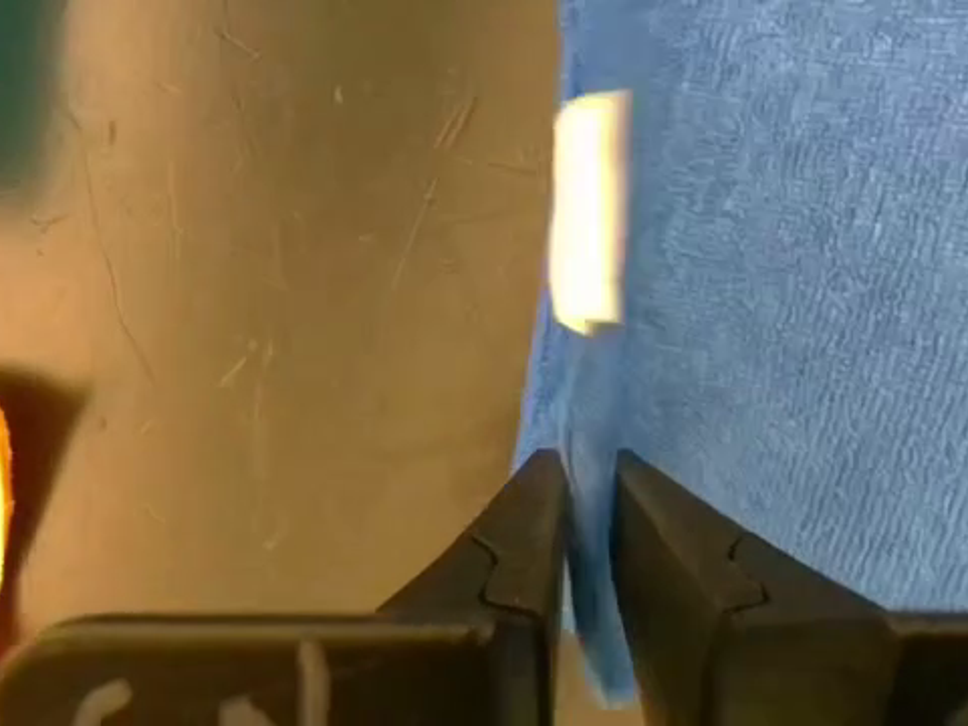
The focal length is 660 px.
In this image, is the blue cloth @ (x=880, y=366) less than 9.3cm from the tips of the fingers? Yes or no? yes
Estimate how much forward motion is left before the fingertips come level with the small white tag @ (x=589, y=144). 3.5cm
